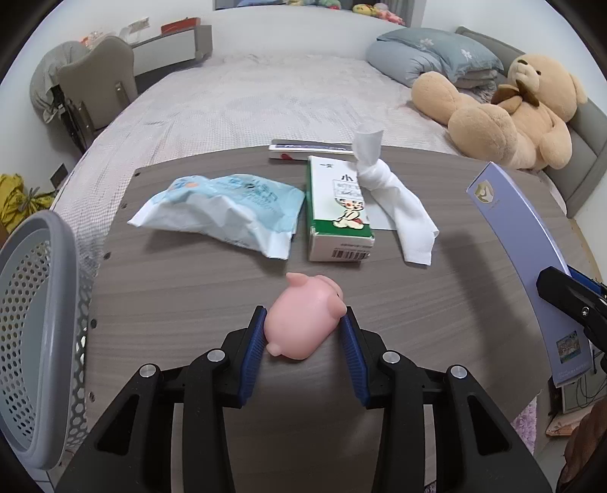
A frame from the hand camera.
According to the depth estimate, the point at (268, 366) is 112 mm from the camera.
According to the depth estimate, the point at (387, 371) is 70 mm from the camera.
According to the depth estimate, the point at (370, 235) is 130 mm from the camera.
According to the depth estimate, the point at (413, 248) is 154 mm from the camera.
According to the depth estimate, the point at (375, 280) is 146 mm from the camera.
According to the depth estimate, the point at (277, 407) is 100 mm from the camera.
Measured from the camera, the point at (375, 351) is 82 mm away.
